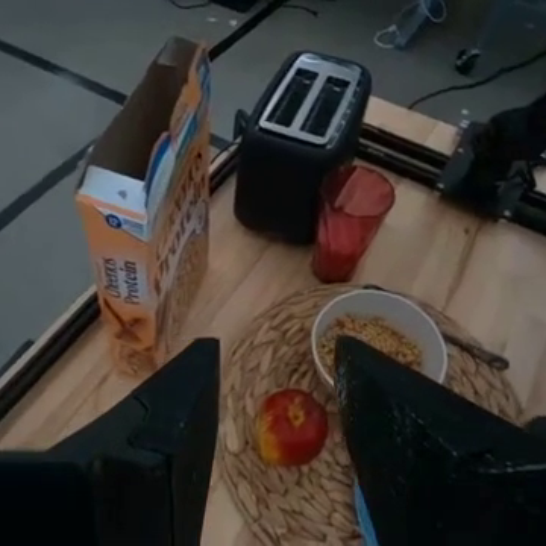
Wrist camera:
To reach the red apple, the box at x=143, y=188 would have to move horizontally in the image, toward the right.
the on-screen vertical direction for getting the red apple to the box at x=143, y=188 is up
